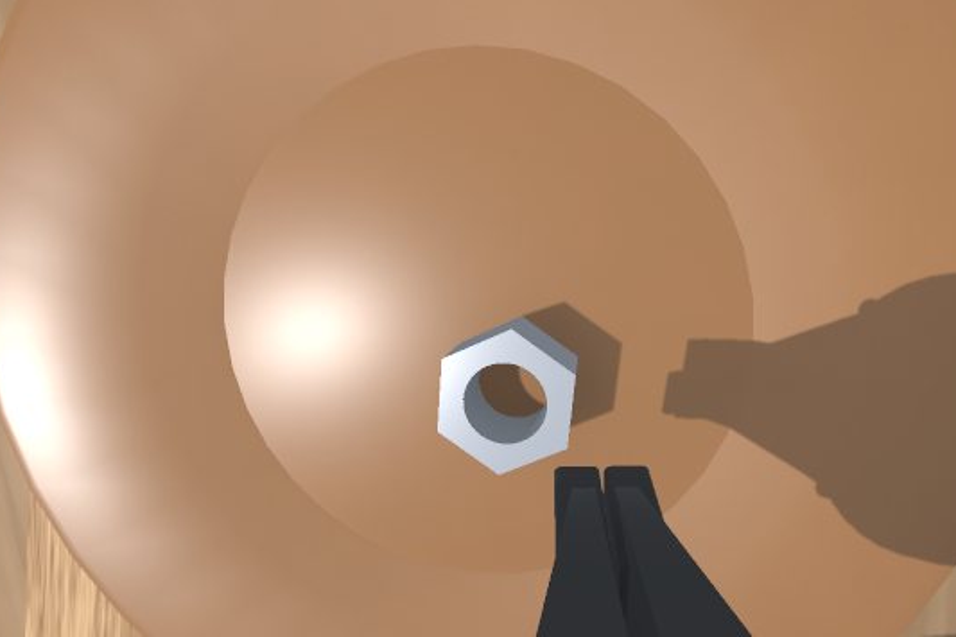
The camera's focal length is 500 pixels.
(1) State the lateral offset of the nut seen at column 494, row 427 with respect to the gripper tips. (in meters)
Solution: Left 0.024 metres
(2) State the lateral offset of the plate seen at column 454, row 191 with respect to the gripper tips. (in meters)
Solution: Left 0.035 metres
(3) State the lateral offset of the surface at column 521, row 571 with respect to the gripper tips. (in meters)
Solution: Left 0.019 metres
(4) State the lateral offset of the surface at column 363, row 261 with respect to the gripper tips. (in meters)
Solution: Left 0.060 metres
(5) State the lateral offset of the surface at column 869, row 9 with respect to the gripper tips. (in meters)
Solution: Right 0.054 metres
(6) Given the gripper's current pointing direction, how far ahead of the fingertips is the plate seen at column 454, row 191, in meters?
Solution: 0.049 metres
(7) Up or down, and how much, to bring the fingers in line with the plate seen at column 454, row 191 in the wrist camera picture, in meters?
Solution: Up 0.053 metres
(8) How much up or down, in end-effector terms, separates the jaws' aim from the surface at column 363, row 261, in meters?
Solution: Up 0.035 metres
